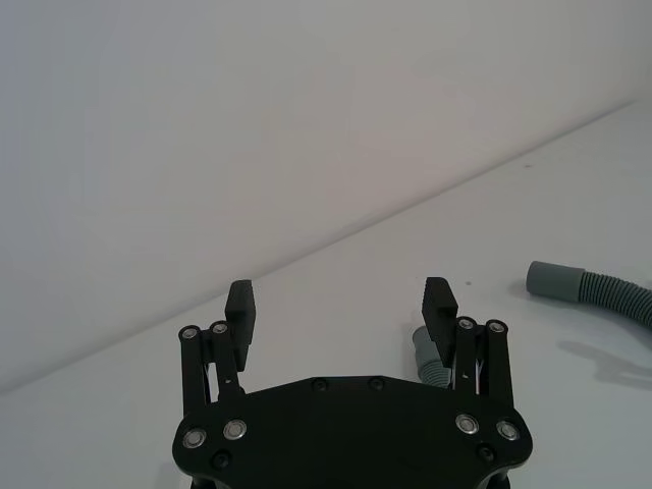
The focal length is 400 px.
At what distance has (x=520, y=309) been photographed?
1.171 feet

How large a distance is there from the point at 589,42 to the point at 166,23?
0.575m

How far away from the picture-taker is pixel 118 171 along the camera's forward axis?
34.3 centimetres

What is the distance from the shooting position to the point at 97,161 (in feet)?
1.092

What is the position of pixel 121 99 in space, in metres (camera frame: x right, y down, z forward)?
(-0.164, -0.119, 0.322)

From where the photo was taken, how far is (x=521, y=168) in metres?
0.576

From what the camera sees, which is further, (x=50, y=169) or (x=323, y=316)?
(x=323, y=316)

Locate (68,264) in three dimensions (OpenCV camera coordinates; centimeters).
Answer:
(-23.0, 1.6, 35.7)

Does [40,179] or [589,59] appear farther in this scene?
[589,59]

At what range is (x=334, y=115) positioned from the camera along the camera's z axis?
418 mm

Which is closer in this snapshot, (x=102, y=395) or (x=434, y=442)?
(x=434, y=442)

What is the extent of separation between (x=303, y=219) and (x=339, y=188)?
0.056 meters

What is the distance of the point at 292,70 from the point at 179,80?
103 mm

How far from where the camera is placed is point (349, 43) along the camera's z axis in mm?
390

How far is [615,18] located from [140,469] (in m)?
0.765

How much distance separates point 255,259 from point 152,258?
110 mm

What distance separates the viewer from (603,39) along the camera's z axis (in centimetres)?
55.0

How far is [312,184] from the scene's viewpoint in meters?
0.444

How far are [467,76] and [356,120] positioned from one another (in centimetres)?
17.3

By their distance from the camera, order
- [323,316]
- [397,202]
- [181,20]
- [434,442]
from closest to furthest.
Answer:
[434,442] → [181,20] → [323,316] → [397,202]

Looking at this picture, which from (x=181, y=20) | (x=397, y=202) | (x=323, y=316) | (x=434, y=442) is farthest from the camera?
(x=397, y=202)

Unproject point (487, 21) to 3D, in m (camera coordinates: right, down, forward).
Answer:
(0.196, -0.271, 0.479)

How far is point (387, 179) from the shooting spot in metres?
0.500
